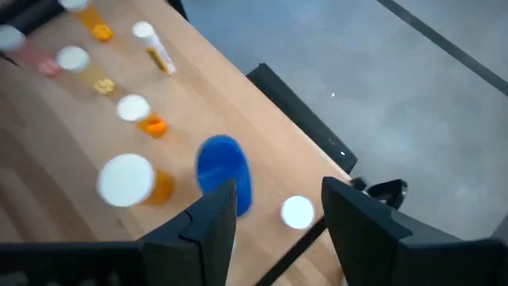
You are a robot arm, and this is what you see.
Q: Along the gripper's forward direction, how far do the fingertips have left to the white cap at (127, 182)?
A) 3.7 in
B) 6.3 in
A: A) 3.7 in
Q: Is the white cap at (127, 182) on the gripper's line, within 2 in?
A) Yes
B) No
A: B) No
